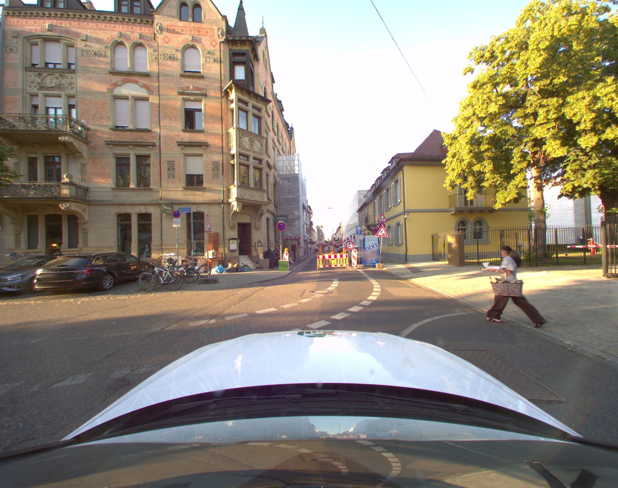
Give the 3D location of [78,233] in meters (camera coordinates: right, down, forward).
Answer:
(-14.69, -0.57, 14.45)

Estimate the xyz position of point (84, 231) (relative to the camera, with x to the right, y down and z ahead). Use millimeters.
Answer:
(-14226, -690, 14344)

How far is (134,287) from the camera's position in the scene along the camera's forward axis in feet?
31.4

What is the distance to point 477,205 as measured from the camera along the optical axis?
1888 centimetres

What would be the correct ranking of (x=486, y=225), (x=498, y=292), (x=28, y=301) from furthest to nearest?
1. (x=486, y=225)
2. (x=28, y=301)
3. (x=498, y=292)

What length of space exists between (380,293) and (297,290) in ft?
9.09

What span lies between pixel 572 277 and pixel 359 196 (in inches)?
1525

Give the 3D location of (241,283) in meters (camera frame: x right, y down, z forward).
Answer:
(-3.13, 1.73, 10.04)

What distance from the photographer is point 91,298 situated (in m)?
7.77

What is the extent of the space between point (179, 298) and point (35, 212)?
48.7ft

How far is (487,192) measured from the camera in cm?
1893

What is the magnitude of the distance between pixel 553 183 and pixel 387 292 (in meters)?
17.1

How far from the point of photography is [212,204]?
15.2m

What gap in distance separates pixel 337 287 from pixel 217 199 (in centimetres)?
1082

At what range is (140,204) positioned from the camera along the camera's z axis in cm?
1473

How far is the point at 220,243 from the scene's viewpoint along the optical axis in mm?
15193

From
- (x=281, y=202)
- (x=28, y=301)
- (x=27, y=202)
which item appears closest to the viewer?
(x=28, y=301)

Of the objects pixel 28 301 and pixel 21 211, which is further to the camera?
pixel 21 211

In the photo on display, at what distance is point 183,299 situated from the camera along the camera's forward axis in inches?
286

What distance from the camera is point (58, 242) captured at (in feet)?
48.7

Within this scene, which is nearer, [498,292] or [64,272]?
[498,292]

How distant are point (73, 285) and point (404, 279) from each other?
42.0 ft

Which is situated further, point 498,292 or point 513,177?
point 513,177
